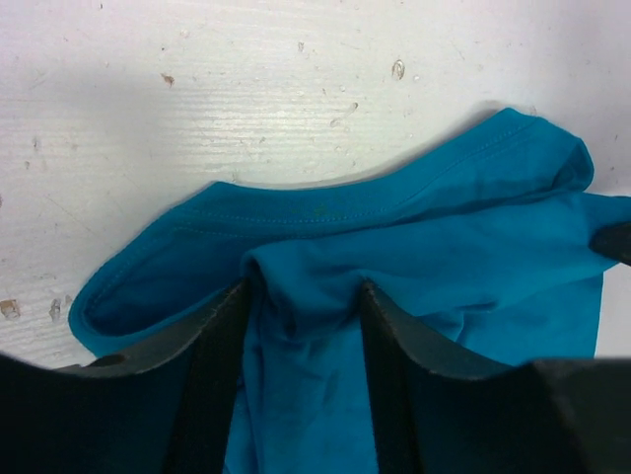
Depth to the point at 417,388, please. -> Depth: 6.5 cm.
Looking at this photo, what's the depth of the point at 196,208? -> About 14.5 cm from the camera.
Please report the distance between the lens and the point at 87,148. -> About 12.8 cm from the camera.
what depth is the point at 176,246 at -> I'd say 14.4 cm.
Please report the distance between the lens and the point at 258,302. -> Estimated at 15.3 cm.
